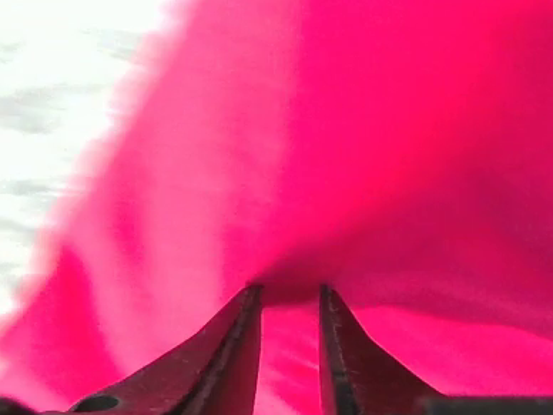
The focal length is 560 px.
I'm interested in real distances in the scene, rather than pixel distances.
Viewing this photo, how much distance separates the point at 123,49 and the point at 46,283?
0.081m

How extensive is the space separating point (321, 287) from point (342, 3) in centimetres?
6.8

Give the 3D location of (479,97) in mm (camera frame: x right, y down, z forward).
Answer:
(43, -23, 117)

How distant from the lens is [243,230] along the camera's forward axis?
0.483ft

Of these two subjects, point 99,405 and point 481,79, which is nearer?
point 99,405

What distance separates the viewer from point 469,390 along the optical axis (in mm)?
151

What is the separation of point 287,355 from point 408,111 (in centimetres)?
8.2

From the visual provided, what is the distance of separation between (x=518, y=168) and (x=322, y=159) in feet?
0.144

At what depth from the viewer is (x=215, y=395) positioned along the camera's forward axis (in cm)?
8.1

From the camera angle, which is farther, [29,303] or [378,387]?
[29,303]

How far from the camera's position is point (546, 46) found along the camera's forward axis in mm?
108

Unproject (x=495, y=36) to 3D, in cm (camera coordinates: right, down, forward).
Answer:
(4.4, -3.4, 11.1)

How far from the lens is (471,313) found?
0.141m

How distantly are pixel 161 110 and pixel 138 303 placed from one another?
62mm

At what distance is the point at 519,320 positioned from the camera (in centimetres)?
13.8

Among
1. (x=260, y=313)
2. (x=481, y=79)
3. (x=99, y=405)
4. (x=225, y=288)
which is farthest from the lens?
(x=225, y=288)

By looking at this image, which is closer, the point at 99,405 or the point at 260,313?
the point at 99,405

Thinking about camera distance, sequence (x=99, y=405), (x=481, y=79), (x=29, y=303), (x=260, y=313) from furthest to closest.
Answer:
(x=29, y=303)
(x=260, y=313)
(x=481, y=79)
(x=99, y=405)

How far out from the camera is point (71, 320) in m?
0.180

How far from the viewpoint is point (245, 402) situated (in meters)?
0.113

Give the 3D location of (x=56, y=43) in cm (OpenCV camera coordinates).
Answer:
(-5.6, -4.2, 14.7)

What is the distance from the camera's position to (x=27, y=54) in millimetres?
151

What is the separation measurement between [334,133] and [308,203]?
0.019 m
